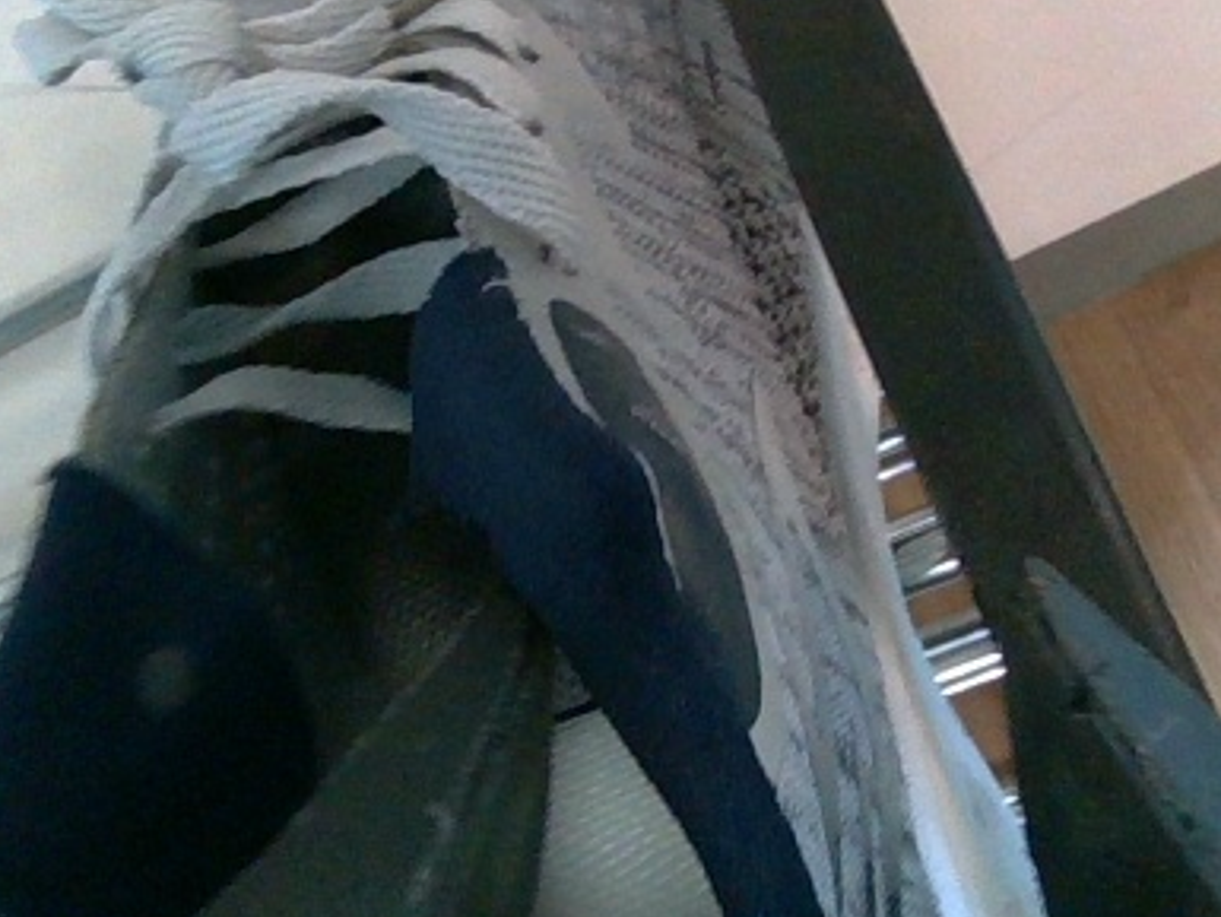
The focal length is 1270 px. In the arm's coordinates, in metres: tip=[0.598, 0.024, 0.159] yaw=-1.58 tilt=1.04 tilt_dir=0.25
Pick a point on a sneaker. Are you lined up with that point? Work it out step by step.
Sneaker: at (467, 264)
Spot straight below the gripper: (786, 608)
Offset right in the image ≈ -0.017 m
Offset up in the image ≈ 0.022 m
Image right, in the arm's axes = (cos(yaw), sin(yaw)) = (cos(-1.58), sin(-1.58)) = (-0.009, -1.000)
Image up, in the arm's axes = (-sin(yaw), cos(yaw)) = (1.000, -0.009)
Move = offset right × image right + offset up × image up = -0.017 × (-0.009, -1.000) + 0.022 × (1.000, -0.009) = (0.022, 0.017) m
New position = tip + move = (0.598, 0.024) + (0.022, 0.017) = (0.620, 0.041) m
Length of the move = √(0.022² + 0.017²) = 0.028 m
Lined up (within 0.02 m)? 0.028 ≥ 0.02, so no
